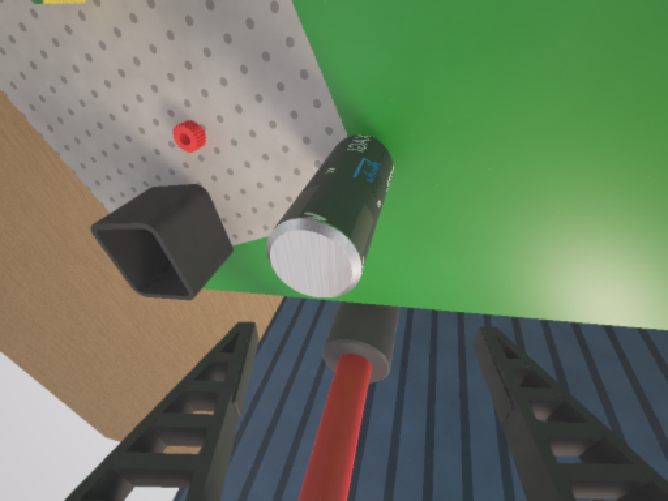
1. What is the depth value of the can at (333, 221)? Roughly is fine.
about 0.16 m
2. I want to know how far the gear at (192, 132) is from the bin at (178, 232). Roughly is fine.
about 0.09 m
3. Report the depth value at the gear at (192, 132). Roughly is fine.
about 0.28 m
